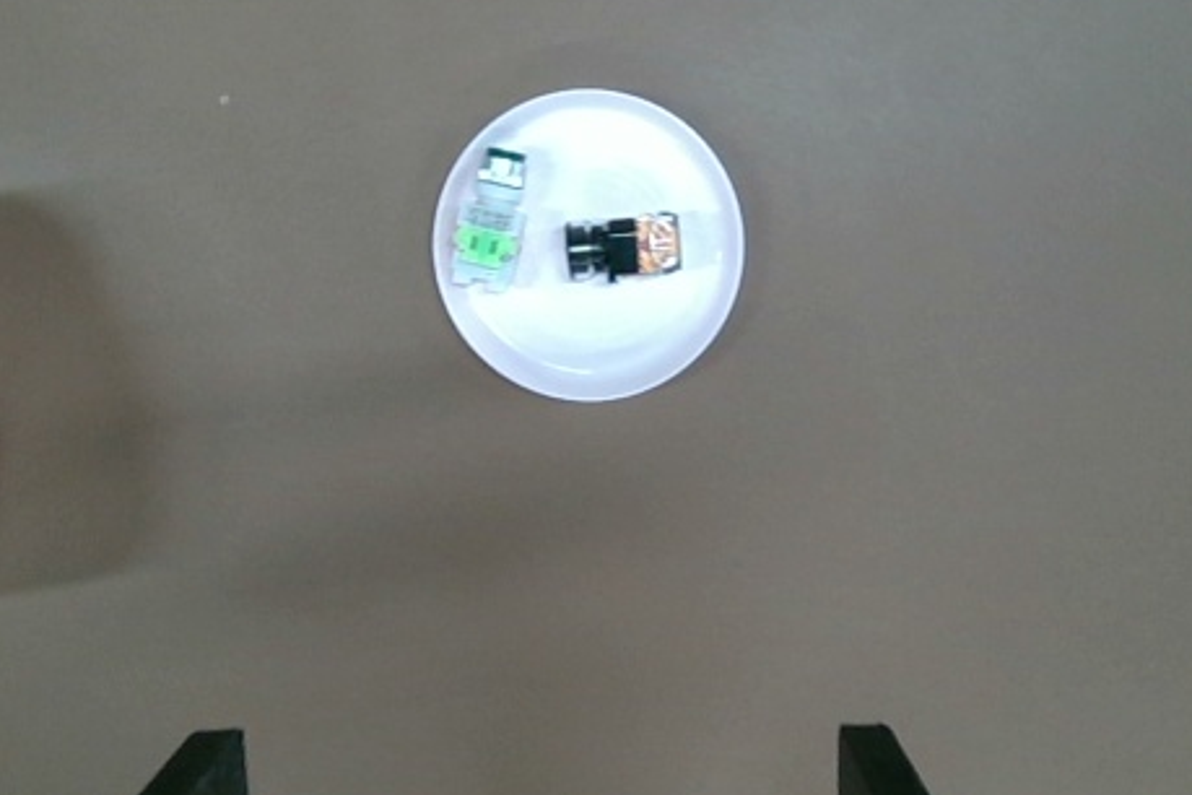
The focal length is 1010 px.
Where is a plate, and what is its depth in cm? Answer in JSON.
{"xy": [598, 339], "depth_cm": 61.8}
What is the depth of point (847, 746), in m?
0.143
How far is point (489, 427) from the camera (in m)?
0.636
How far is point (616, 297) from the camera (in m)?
0.612
